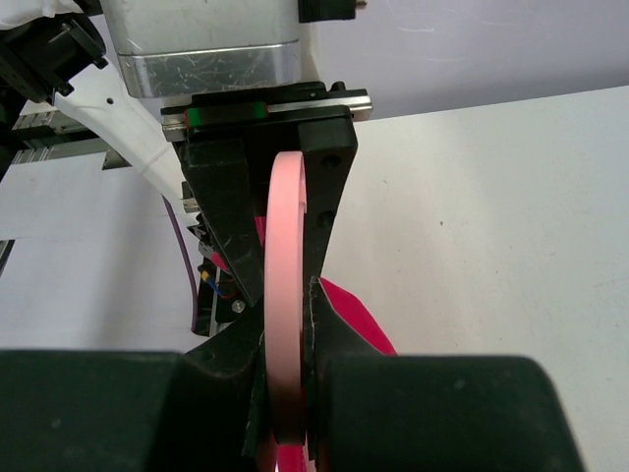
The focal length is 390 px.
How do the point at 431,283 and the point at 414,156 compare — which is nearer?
the point at 431,283

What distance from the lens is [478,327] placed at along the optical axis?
49.3 centimetres

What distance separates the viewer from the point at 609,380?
0.437 m

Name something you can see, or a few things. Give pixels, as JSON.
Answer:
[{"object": "hanger", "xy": [284, 246]}]

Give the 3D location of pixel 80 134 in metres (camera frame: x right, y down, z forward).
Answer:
(-0.526, -0.241, 0.853)

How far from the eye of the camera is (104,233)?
2.257ft

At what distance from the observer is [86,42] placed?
14.78 inches

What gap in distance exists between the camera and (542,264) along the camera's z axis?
0.526m

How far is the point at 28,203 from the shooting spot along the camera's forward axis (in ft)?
2.516

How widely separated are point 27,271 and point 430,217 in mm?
695

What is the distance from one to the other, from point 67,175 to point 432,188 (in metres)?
0.731

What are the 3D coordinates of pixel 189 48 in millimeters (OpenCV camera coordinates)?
(-28, -42, 84)

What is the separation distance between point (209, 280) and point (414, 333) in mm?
300

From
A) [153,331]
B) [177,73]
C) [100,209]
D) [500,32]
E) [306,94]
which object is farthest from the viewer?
[100,209]

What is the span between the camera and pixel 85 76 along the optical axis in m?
0.389

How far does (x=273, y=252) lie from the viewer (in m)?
0.090

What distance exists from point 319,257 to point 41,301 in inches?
25.13

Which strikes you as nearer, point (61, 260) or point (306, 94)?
point (306, 94)
